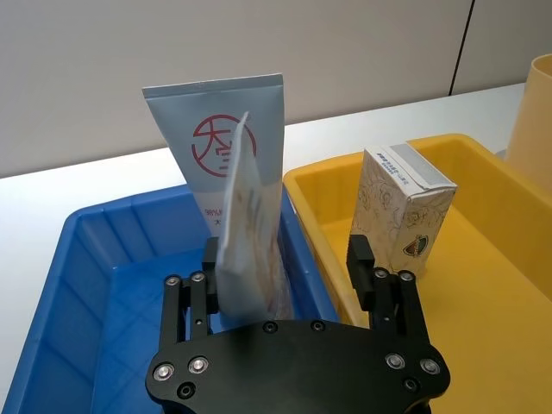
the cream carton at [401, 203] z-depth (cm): 20.8
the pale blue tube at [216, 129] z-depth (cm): 16.9
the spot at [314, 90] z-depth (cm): 47.8
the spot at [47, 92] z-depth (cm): 37.6
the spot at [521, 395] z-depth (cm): 21.2
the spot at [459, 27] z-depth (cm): 47.6
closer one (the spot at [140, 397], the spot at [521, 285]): spot at [140, 397]
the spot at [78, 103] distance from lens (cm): 39.3
